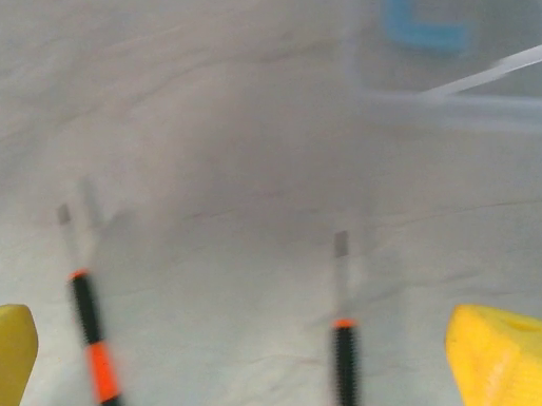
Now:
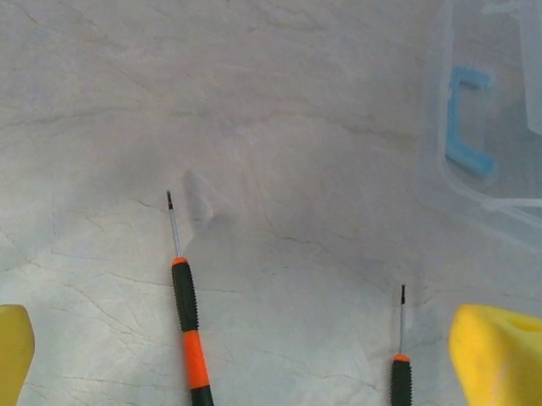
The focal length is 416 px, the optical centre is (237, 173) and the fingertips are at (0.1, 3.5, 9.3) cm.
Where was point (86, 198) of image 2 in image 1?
out of view
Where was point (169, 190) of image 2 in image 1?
[66, 202]
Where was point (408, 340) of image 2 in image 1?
[357, 297]
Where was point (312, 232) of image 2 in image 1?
[225, 200]
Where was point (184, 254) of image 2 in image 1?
[85, 265]
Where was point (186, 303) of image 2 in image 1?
[88, 316]
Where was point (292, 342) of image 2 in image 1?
[212, 329]
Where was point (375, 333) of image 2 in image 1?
[313, 298]
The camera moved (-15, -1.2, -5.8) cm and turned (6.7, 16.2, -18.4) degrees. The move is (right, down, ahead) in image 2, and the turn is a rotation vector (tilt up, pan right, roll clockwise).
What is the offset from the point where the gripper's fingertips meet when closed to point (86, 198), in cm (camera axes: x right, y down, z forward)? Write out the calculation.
Match in image 1: out of view, so can't triangulate
Estimated depth ≈ 28.2 cm
Right of the camera = (x - centre x) × depth / focal length = (86 - 237) × 28.2 / 416 = -10.2 cm
Down from the camera = (y - centre y) × depth / focal length = (198 - 173) × 28.2 / 416 = 1.7 cm
Offset = (right, down, depth) - fingertips = (-10.2, 1.7, 28.2) - (0.1, 3.5, 9.3) = (-10.3, -1.8, 18.9) cm
Between the fingers? no
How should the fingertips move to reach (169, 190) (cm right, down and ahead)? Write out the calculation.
Match in image 1: (66, 202)
Lens distortion: small
Without the rotation = (66, 202) rotated by (-6.7, -16.2, 18.4) degrees = (-104, 173)
Shift in x = -104 - 169 = -273 px
Pixels from centre = -104 - 237 = -341 px
Depth = (focal length × move right - pixels from centre × move ahead) / shift = (416 × (-15) - (-341) × (-5.8)) / (-273) = (-6240 - 1977.8) / (-273) = -8217.8 / (-273) = 30.1 cm
Right of the camera = (x - centre x) × depth / focal length = (169 - 237) × 30.1 / 416 = -4.9 cm
Down from the camera = (y - centre y) × depth / focal length = (190 - 173) × 30.1 / 416 = 1.2 cm
Offset = (right, down, depth) - fingertips = (-4.9, 1.2, 30.1) - (0.1, 3.5, 9.3) = (-5.0, -2.3, 20.8) cm
Between the fingers? no
